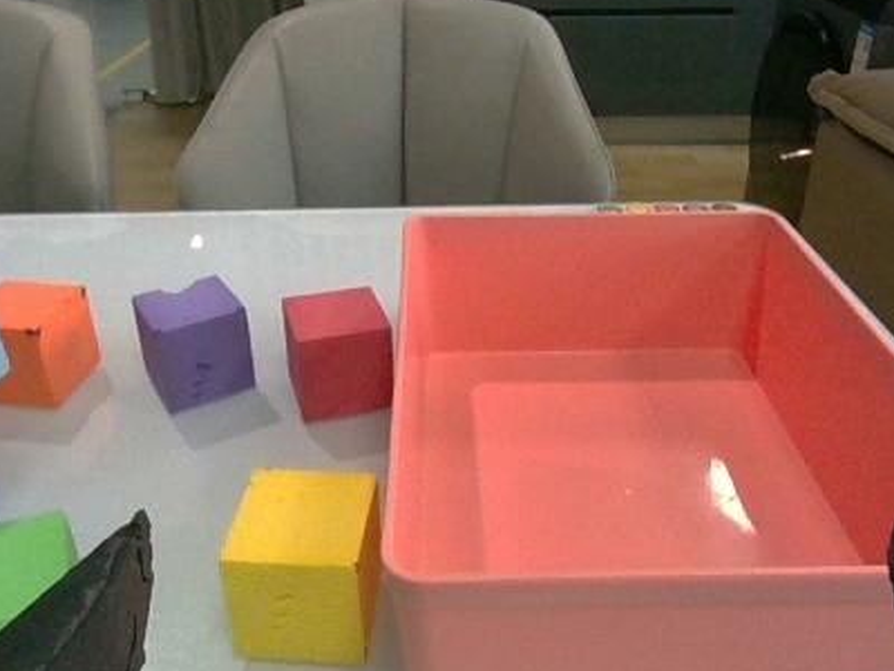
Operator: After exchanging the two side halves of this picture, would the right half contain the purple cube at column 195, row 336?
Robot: Yes.
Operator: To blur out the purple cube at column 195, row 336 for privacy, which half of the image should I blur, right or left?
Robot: Left.
